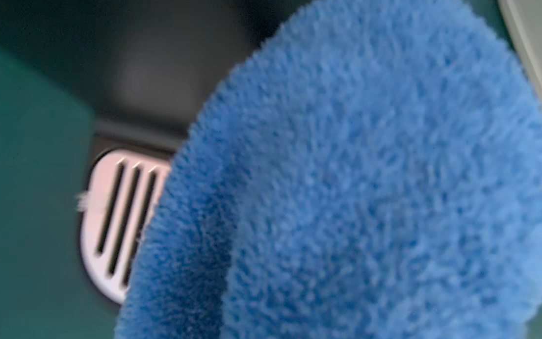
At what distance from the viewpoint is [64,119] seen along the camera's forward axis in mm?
214

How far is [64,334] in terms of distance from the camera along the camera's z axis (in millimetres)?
192

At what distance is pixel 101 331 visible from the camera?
0.611 feet

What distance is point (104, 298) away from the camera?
0.175 m

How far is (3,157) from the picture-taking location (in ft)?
0.723

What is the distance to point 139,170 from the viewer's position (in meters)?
0.176

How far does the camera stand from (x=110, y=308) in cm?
17.6

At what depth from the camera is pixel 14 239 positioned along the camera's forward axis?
0.686 feet

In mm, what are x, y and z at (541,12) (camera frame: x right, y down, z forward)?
(132, -71, 152)

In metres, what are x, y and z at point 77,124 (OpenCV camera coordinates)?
(-0.111, -0.023, 0.211)

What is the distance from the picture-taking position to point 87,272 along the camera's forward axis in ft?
0.581

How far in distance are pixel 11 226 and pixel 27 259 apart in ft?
0.072

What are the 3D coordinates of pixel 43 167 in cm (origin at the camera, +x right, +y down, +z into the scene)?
(-13.1, 0.0, 21.2)
